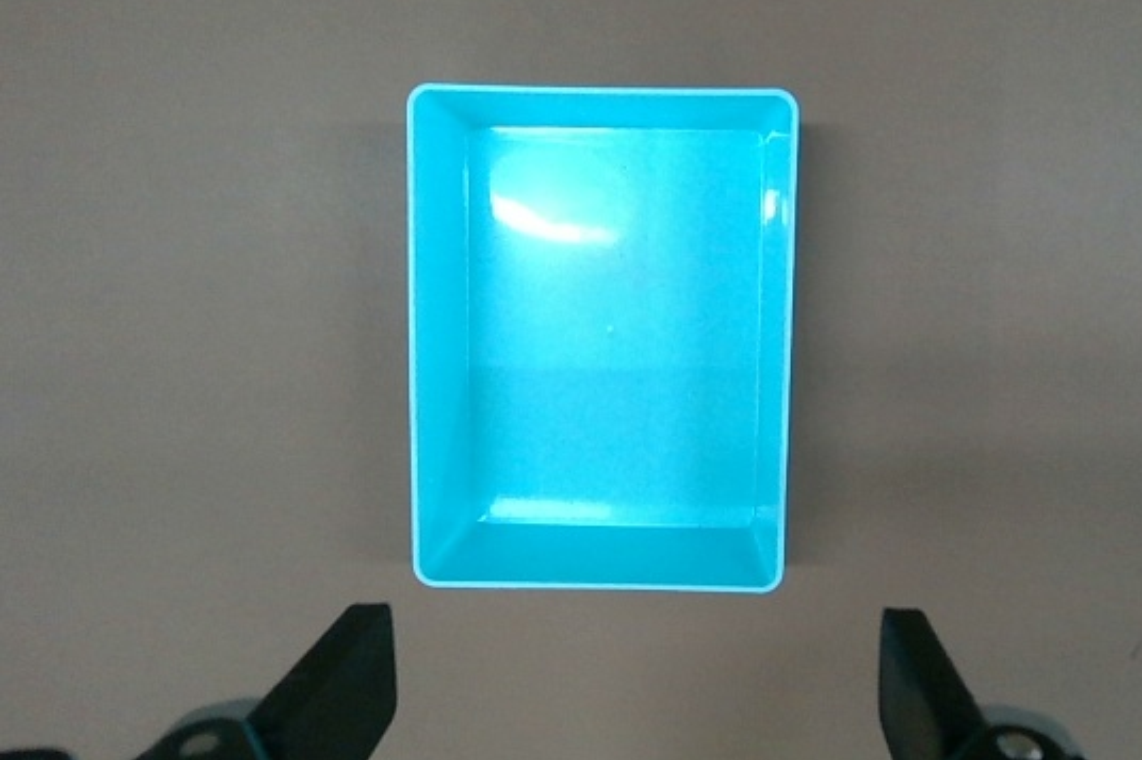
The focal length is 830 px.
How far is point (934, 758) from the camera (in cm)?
11.7
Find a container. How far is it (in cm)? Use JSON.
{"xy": [597, 335], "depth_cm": 62.1}
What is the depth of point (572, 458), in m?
0.63
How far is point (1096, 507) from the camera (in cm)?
63.7
